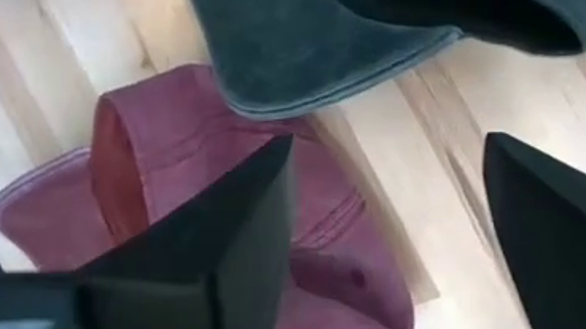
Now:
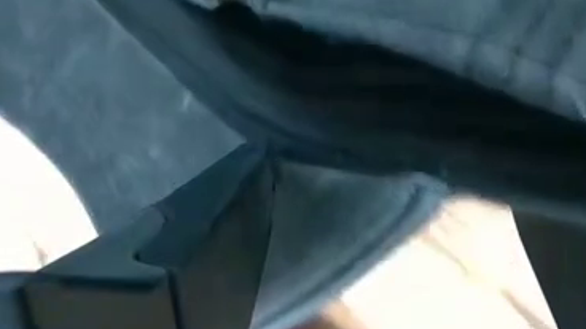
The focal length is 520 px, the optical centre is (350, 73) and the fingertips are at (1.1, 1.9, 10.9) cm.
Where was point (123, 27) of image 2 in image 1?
out of view
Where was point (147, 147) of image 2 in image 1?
[275, 9]
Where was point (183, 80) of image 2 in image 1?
out of view
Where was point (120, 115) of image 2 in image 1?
out of view
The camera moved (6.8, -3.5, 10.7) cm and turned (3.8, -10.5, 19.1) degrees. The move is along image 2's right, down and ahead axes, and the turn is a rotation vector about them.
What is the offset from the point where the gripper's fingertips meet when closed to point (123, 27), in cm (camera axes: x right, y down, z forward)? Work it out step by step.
In image 1: out of view, so can't triangulate
Depth by eye ≈ 14.3 cm
Right of the camera = (x - centre x) · depth / focal length = (123 - 350) · 14.3 / 520 = -6.2 cm
Down from the camera = (y - centre y) · depth / focal length = (27 - 73) · 14.3 / 520 = -1.3 cm
Offset = (right, down, depth) - fingertips = (-6.2, -1.3, 14.3) - (1.1, 1.9, 10.9) = (-7.3, -3.2, 3.4) cm
Between the fingers? no
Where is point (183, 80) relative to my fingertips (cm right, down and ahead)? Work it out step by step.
In image 1: out of view, so can't triangulate
Depth by eye ≈ 13.9 cm
Right of the camera = (x - centre x) · depth / focal length = (183 - 350) · 13.9 / 520 = -4.5 cm
Down from the camera = (y - centre y) · depth / focal length = (80 - 73) · 13.9 / 520 = 0.2 cm
Offset = (right, down, depth) - fingertips = (-4.5, 0.2, 13.9) - (1.1, 1.9, 10.9) = (-5.6, -1.7, 3.0) cm
Between the fingers? no
